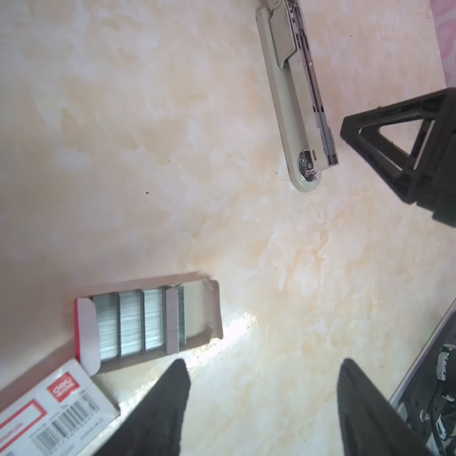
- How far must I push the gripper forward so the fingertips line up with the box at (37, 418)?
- 1 centimetre
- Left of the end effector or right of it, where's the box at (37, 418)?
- left
